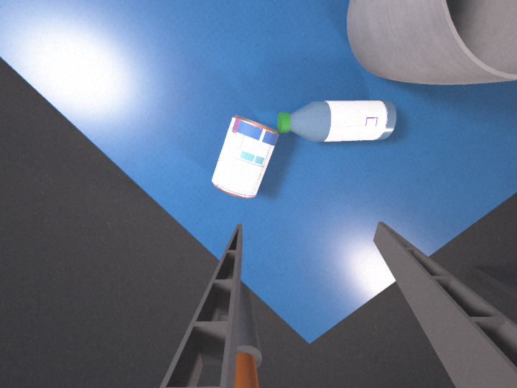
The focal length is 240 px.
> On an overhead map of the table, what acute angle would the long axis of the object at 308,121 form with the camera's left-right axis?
1°.
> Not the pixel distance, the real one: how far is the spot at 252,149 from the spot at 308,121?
9.6 cm.
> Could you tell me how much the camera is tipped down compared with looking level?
70°.
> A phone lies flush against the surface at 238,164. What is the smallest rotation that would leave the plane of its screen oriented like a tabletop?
16°.
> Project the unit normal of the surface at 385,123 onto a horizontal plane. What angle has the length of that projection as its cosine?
82°.
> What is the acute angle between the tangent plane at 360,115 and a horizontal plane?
17°.
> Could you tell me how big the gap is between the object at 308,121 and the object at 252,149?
0.4 cm.
